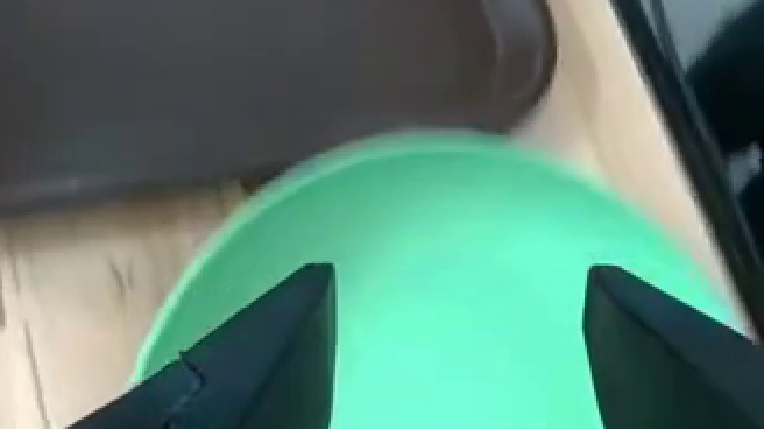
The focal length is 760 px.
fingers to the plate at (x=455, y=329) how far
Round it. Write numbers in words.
twenty centimetres
